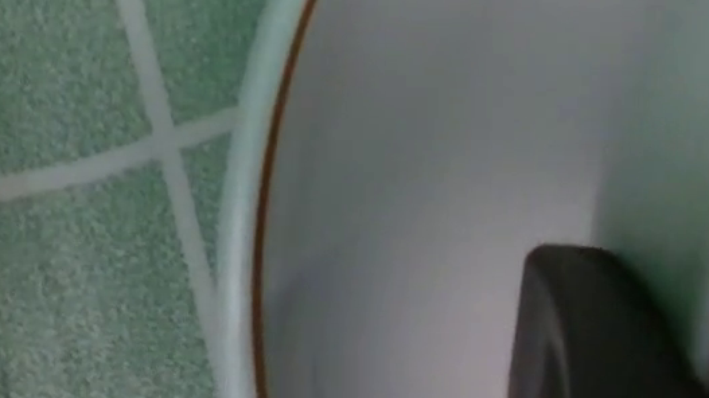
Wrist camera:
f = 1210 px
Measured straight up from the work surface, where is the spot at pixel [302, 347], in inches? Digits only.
0.6
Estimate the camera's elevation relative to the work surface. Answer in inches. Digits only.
5.1
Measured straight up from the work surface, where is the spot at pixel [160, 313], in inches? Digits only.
0.0
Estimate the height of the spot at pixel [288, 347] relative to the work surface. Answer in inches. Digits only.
0.6
